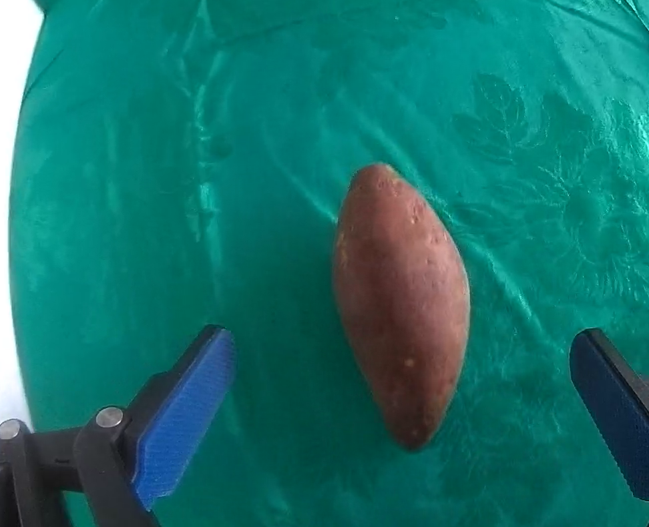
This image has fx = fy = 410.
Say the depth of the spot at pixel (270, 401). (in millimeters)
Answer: 141 mm
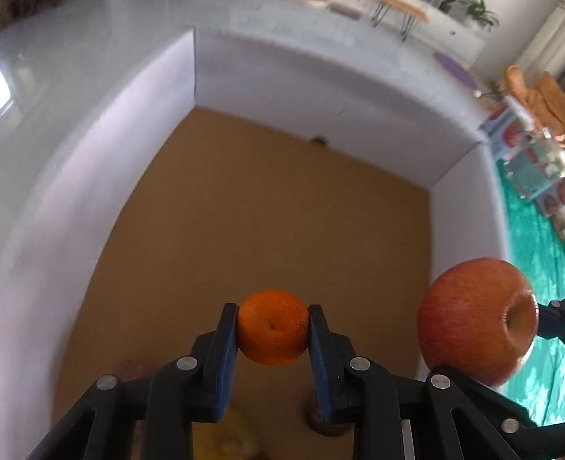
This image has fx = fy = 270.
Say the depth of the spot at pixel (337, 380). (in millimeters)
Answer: 70 mm
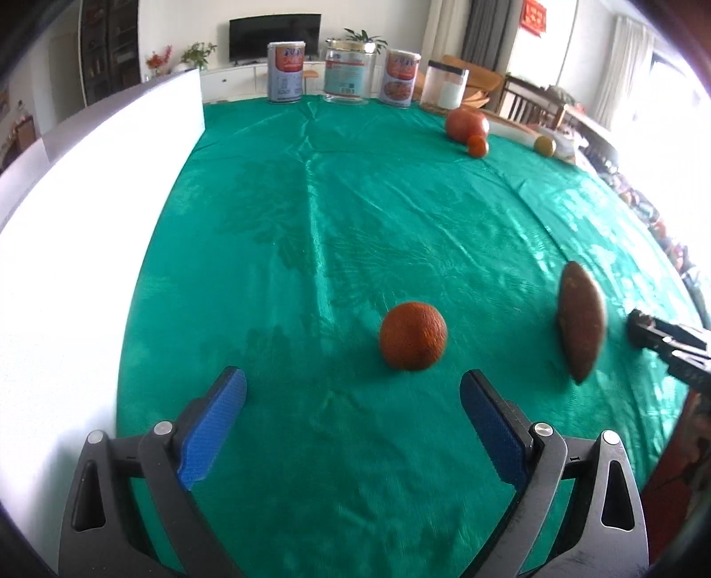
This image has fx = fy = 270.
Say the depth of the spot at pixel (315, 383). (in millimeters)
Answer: 119 mm
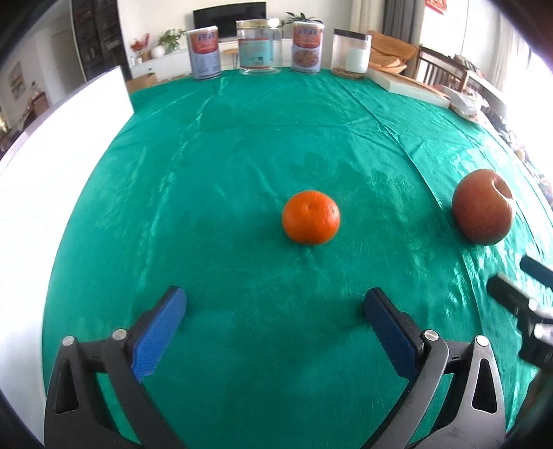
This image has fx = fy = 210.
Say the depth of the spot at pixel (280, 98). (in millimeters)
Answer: 265 mm
